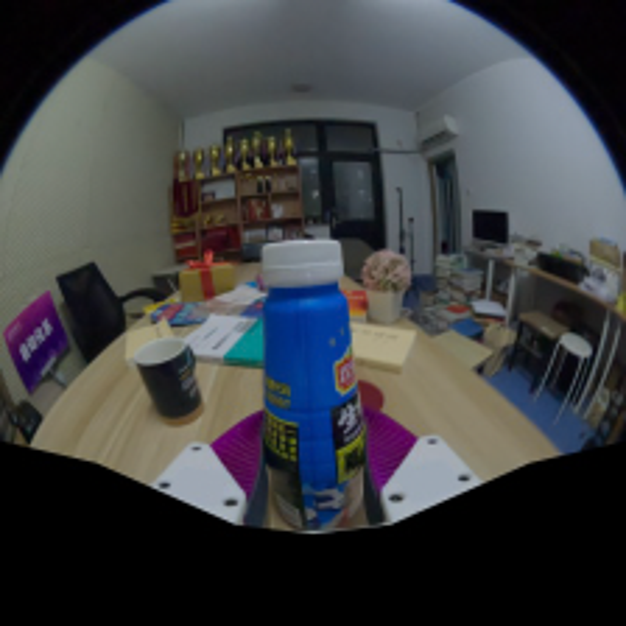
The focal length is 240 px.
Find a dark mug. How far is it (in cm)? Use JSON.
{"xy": [166, 367], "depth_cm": 24.6}
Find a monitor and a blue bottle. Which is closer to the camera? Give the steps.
Monitor: at (493, 227), depth: about 185.0 cm
Blue bottle: at (314, 426), depth: about 9.3 cm
Comparison: 9.3 < 185.0
Closer: blue bottle
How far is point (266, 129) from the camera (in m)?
2.719
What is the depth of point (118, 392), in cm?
31.3
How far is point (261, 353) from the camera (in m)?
0.422
